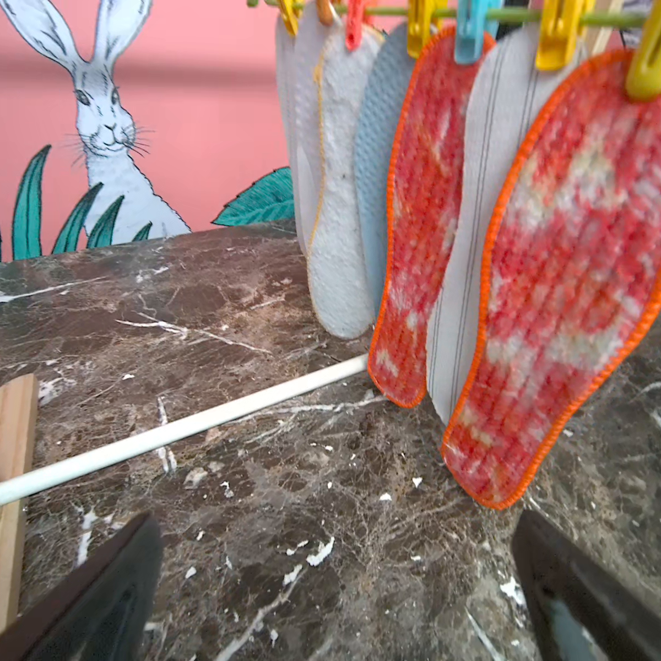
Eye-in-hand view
Can you tell how far the mottled red insole @ 586,239 is from the camera? [centimeters]
Answer:
Approx. 15.8 centimetres
The length of the mottled red insole @ 586,239 is what? [centimeters]
Answer:
Approx. 21.1 centimetres
